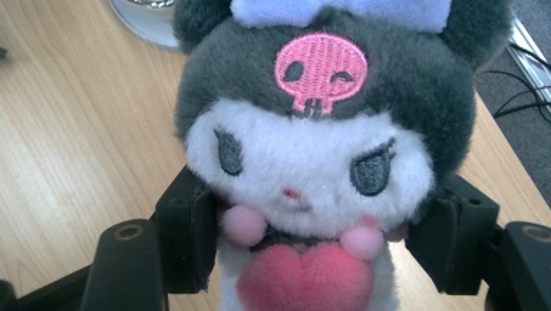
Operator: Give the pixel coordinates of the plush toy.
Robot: (323, 146)
